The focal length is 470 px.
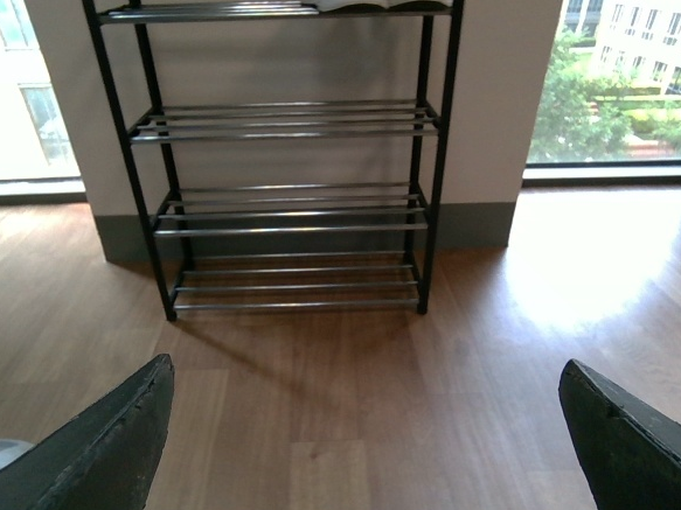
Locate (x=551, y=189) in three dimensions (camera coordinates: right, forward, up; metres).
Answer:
(0.628, 1.398, 0.194)

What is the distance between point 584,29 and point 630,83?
0.212 metres

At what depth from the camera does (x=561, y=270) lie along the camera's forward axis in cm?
104.6

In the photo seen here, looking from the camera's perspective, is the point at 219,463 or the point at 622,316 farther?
the point at 622,316

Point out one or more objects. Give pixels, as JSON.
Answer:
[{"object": "shoe rack", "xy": [294, 121]}]

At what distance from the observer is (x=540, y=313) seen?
91.2 centimetres

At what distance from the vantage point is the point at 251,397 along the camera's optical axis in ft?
2.389

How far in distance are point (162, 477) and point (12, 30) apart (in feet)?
3.778

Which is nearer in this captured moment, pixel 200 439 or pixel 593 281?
pixel 200 439

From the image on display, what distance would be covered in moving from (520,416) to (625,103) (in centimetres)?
105.1

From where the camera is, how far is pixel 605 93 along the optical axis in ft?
4.276

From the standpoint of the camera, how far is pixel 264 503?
0.588 m

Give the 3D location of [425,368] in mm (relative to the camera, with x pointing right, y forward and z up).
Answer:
(144, 784, -191)

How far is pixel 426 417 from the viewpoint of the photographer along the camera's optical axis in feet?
2.299

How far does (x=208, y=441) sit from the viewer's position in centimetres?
66.0

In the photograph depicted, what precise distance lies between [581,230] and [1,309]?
4.388ft

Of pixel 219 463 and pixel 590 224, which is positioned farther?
pixel 590 224

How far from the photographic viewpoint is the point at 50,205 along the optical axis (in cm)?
129.2
